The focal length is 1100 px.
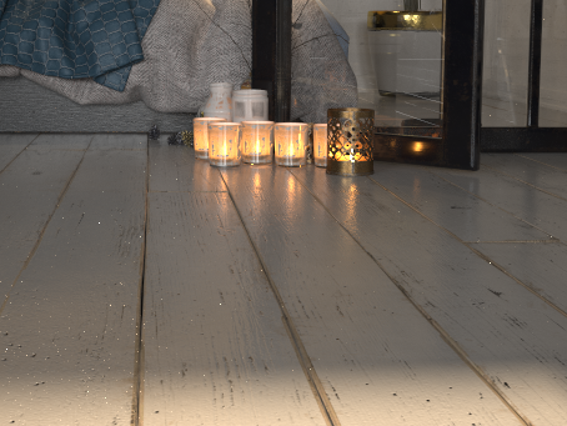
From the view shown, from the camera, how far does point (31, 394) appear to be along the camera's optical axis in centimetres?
97

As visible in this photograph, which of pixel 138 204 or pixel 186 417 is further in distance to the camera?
pixel 138 204

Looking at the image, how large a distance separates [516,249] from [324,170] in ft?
2.97

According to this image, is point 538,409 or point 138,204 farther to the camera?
point 138,204

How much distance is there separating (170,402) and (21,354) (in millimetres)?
208

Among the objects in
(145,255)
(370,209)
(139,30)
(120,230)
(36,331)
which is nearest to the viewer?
(36,331)

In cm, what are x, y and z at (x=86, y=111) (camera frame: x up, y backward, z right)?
(30, -322, -57)

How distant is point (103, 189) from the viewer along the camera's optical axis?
2160 millimetres

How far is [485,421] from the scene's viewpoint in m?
0.91

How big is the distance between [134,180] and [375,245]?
2.62 ft

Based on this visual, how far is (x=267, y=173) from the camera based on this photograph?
2.43m

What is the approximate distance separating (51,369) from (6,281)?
373 mm

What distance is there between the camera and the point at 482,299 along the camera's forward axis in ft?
4.33

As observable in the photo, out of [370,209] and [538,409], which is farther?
[370,209]

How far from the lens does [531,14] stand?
9.26ft

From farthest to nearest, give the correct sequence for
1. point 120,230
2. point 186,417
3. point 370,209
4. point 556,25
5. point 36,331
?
1. point 556,25
2. point 370,209
3. point 120,230
4. point 36,331
5. point 186,417

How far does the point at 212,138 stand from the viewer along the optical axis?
249 cm

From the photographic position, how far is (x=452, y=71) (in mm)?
2413

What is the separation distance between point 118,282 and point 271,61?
144 cm

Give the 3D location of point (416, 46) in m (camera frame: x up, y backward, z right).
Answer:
(0.38, -2.48, 0.30)

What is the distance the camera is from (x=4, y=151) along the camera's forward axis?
9.06 ft

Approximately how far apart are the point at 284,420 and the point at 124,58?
224cm

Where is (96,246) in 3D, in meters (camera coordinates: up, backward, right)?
(-0.05, -1.60, -0.27)
